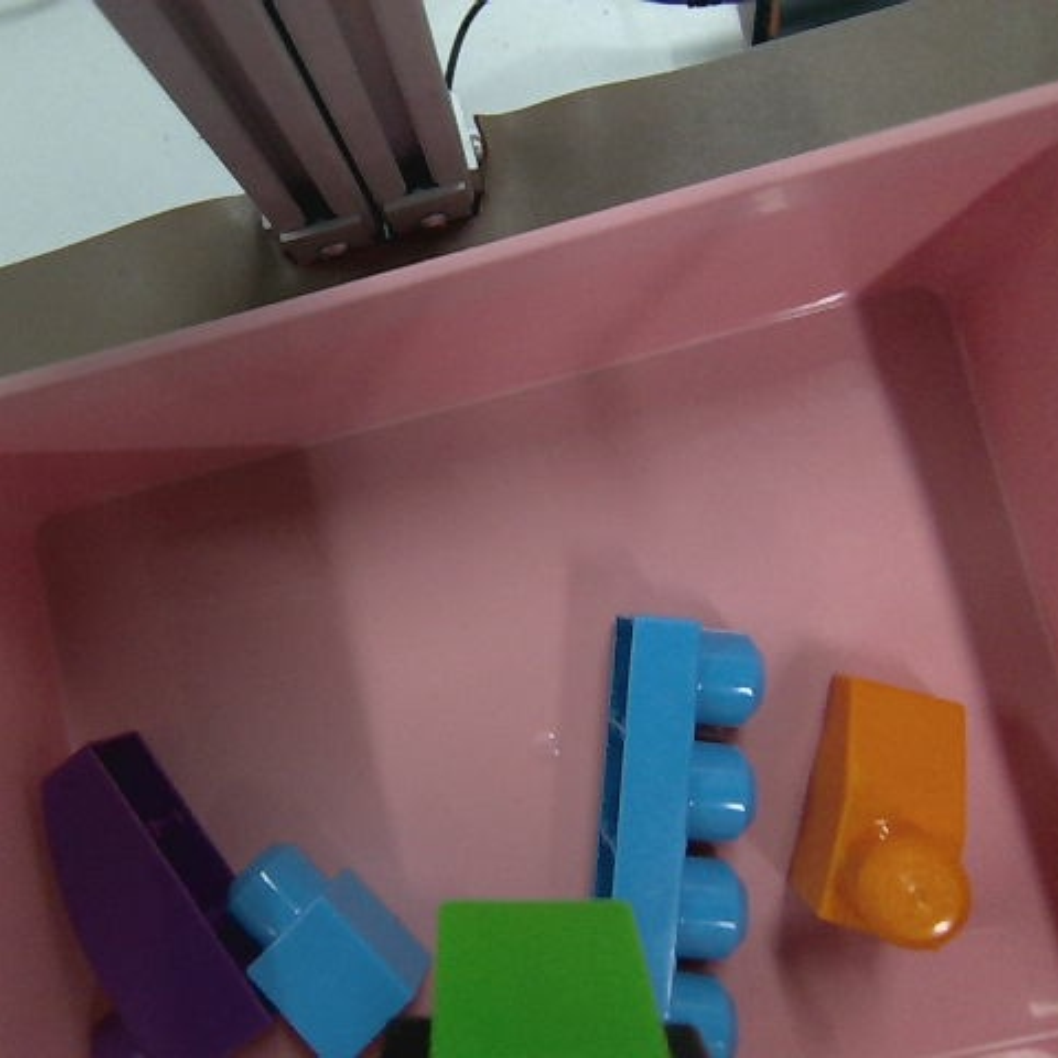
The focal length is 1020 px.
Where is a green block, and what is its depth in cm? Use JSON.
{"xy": [545, 979], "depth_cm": 13.5}
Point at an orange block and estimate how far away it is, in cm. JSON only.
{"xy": [884, 816], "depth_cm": 26.3}
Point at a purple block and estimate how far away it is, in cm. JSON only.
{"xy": [146, 891], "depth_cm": 29.0}
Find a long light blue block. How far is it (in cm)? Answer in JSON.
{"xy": [655, 772], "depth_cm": 27.6}
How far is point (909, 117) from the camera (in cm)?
31.7
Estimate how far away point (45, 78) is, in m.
0.485
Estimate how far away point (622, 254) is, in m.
0.240
